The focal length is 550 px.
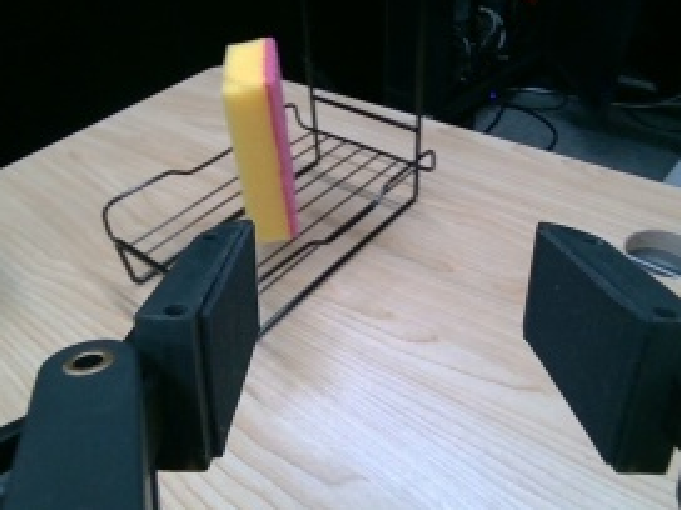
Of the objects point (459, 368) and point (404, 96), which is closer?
point (459, 368)

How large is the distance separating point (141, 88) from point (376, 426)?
0.860 meters

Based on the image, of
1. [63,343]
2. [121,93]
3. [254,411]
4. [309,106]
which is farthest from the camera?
[121,93]

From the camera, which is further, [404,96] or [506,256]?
[404,96]

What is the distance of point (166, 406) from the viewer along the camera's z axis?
0.073 m

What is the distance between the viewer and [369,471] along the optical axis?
0.272m

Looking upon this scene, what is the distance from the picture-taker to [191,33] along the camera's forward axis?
101.3cm

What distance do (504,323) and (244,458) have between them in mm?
171

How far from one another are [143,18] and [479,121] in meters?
1.217

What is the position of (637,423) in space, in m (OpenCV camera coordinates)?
(0.040, 0.023, 0.074)

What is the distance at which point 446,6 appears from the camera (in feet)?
4.791

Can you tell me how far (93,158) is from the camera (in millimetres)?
536

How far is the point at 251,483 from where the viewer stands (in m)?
0.273

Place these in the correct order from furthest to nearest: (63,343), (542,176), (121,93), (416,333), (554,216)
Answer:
(121,93) → (542,176) → (554,216) → (63,343) → (416,333)

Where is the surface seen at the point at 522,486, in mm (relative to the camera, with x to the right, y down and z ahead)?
(87, 110, 259)

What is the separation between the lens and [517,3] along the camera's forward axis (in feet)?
5.865

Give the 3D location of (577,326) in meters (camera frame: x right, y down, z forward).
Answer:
(0.037, 0.011, 0.085)

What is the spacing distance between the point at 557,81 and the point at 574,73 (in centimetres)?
25.4

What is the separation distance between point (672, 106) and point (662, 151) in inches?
9.62

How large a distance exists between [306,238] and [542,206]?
0.183m

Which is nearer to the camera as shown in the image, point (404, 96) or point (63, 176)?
point (63, 176)

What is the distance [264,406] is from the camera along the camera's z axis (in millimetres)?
305

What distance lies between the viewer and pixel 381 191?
1.458 ft
